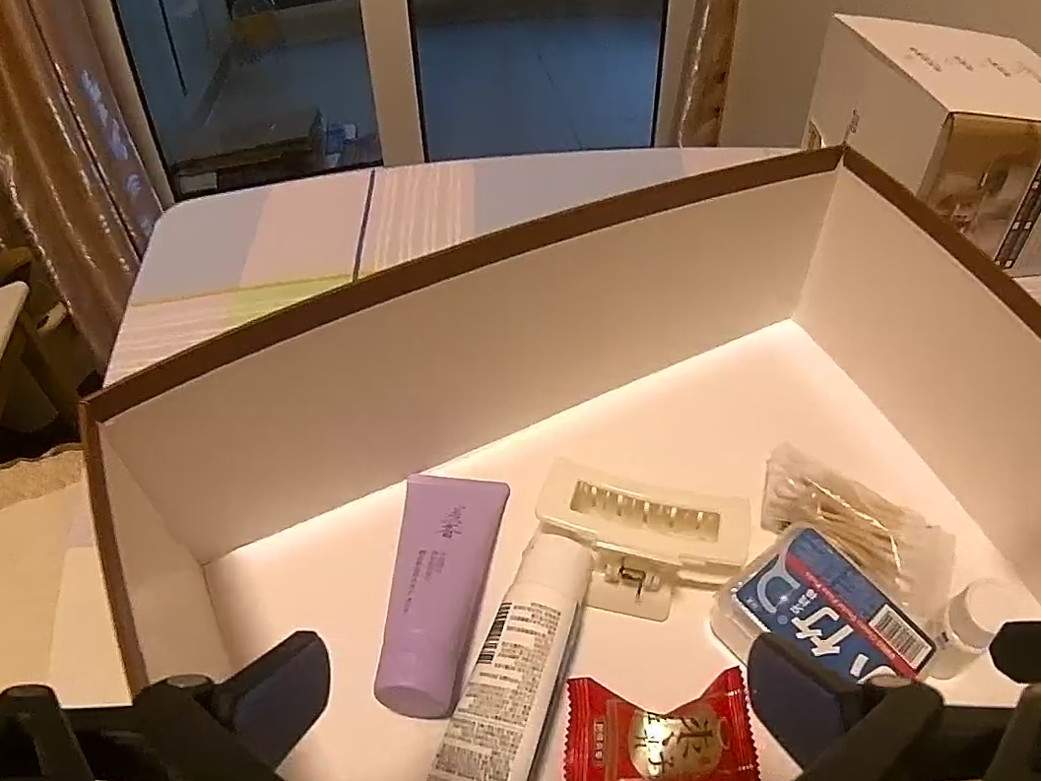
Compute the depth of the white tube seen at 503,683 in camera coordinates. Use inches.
10.1 in
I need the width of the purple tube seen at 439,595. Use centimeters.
3.6 cm
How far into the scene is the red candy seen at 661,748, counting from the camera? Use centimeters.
24.0 cm
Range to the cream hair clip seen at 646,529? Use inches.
11.5 in
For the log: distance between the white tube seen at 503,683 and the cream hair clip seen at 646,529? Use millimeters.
84 mm
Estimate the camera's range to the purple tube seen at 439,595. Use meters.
0.280 m
